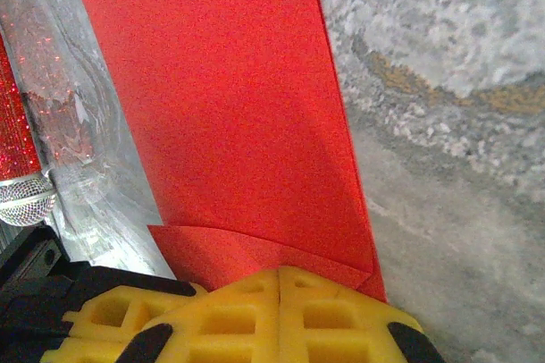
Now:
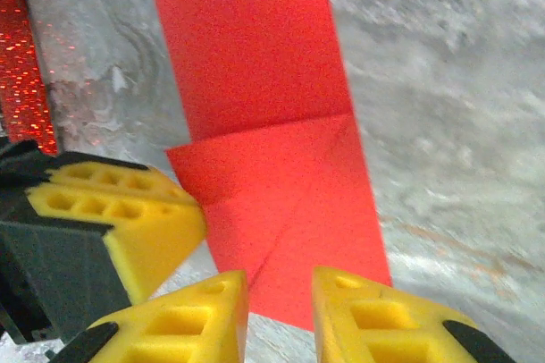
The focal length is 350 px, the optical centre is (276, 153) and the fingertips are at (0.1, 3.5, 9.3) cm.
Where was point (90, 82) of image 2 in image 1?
[57, 104]
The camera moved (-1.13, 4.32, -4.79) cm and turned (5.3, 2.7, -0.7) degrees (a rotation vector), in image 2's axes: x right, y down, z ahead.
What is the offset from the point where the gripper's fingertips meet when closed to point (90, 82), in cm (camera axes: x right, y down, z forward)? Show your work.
Same point in image 1: (57, 104)
Lens distortion: small
Without the rotation = (57, 104) rotated by (-5.3, -2.7, 0.7) degrees = (36, 133)
Disparity in x = 36 - 90 = -54 px
Pixels from centre = 36 - 276 = -240 px
Depth = (focal length × move right - pixels from centre × move ahead) / disparity = (350 × (-1.13) - (-240) × (-4.79)) / (-54) = (-395.5 - 1149.6) / (-54) = -1545.1 / (-54) = 28.6 cm
Right of the camera ≈ -15.4 cm
Down from the camera ≈ -5.8 cm
From the fingertips = (right, down, depth) - fingertips = (-15.4, -5.8, 28.6) - (0.1, 3.5, 9.3) = (-15.5, -9.3, 19.3) cm
Would closing now pinch that exact spot? no
